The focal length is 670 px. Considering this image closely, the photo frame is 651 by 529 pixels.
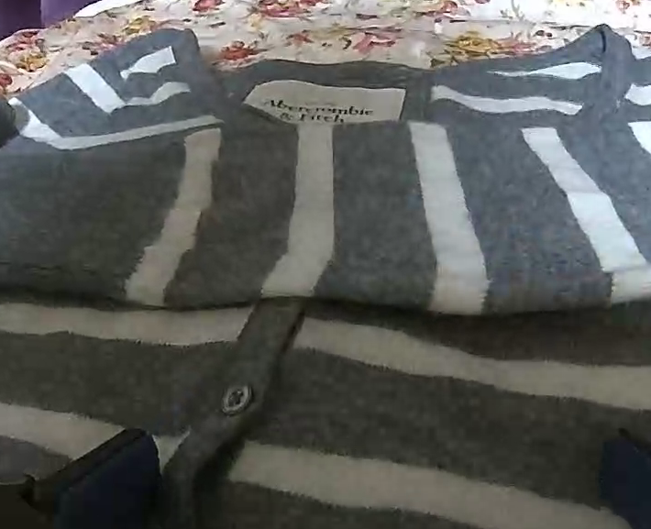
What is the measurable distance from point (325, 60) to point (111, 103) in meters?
0.111

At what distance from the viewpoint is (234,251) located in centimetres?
18.3

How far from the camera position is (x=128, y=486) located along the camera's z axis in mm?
116

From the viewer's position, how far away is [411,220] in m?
0.183

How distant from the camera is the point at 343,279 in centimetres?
16.6

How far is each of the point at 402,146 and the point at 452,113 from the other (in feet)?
0.173

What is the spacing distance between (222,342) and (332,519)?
5.6cm

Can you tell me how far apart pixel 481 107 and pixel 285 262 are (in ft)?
0.452

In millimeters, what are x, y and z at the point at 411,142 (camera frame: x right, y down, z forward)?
(28, -40, 223)

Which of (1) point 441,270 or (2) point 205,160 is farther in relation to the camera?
(2) point 205,160

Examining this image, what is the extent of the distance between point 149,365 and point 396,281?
6.3 centimetres

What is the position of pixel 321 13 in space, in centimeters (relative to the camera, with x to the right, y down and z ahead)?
(-0.4, -16.0, 41.6)

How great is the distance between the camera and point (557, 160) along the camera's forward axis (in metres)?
0.215

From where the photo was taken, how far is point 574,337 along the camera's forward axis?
155mm

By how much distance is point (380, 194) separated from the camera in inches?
7.69

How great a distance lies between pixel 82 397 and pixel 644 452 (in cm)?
12.4

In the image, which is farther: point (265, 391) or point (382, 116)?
point (382, 116)

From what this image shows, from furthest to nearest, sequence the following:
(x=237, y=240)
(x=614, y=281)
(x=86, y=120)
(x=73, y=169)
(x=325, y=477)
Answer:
(x=86, y=120) > (x=73, y=169) > (x=237, y=240) > (x=614, y=281) > (x=325, y=477)

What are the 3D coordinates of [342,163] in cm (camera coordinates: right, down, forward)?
(0.5, -3.2, 21.3)

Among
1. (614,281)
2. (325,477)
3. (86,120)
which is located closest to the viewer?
(325,477)

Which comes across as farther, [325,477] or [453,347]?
[453,347]

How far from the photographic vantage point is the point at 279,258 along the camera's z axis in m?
0.178

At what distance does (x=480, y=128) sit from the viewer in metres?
0.236
